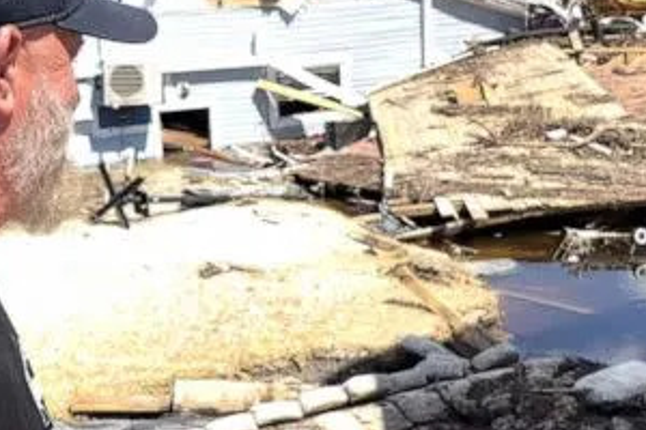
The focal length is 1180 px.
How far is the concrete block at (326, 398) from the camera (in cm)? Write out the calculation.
Endpoints: (299, 405), (348, 392)
Physical size ≈ 31.1 cm
Apparent size = √((348 − 299)² + (405 − 392)²) = 51 px
Depth = focal length × physical size / apparent size = 1180 × 31.1 / 51 = 719.6 cm
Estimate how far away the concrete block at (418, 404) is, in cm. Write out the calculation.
Endpoints: (389, 397), (445, 414)
Physical size ≈ 36.4 cm
Apparent size = √((445 − 389)² + (414 − 397)²) = 59 px
Depth = focal length × physical size / apparent size = 1180 × 36.4 / 59 = 728.0 cm
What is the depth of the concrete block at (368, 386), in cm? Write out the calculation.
Endpoints: (346, 391), (386, 383)
Physical size ≈ 26.2 cm
Apparent size = √((386 − 346)² + (391 − 383)²) = 41 px
Depth = focal length × physical size / apparent size = 1180 × 26.2 / 41 = 754.0 cm
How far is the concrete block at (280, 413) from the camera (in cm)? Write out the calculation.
Endpoints: (253, 416), (301, 408)
Physical size ≈ 29.7 cm
Apparent size = √((301 − 253)² + (416 − 408)²) = 49 px
Depth = focal length × physical size / apparent size = 1180 × 29.7 / 49 = 715.2 cm
